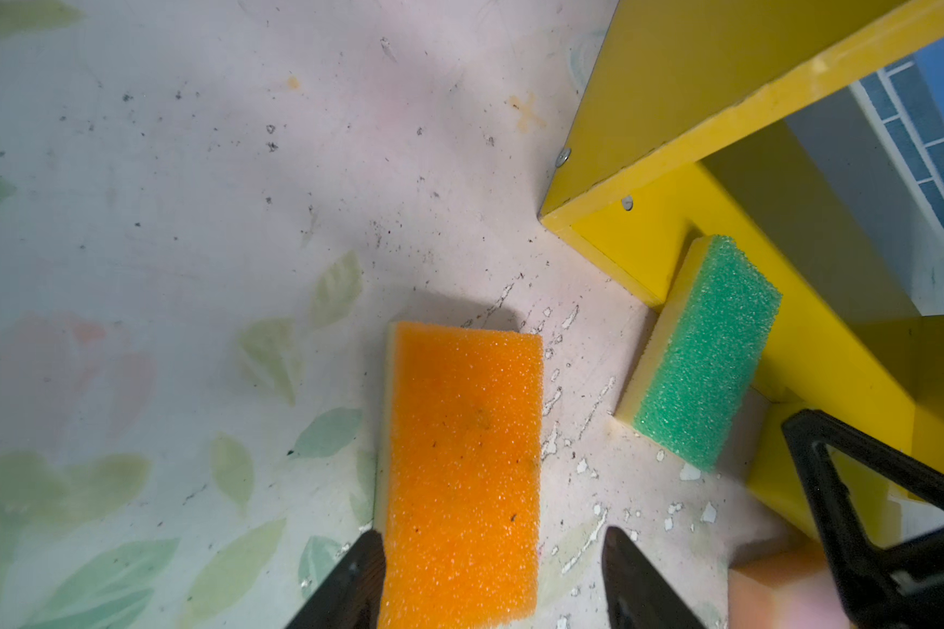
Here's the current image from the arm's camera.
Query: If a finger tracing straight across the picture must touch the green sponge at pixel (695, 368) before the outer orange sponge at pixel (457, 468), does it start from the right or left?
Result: right
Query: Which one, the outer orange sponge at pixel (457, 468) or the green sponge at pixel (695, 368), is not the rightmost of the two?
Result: the outer orange sponge
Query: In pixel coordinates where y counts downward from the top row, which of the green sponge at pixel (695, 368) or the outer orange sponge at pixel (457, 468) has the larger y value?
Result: the outer orange sponge
